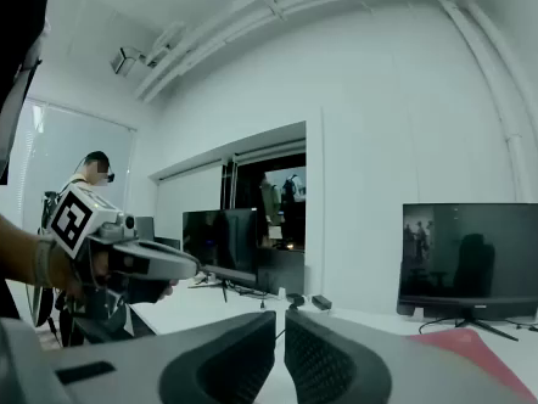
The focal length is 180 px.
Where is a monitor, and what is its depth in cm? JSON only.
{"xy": [219, 237], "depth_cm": 95.4}
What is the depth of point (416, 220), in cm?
56.6
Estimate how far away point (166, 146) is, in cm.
189.2
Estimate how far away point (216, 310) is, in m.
0.756
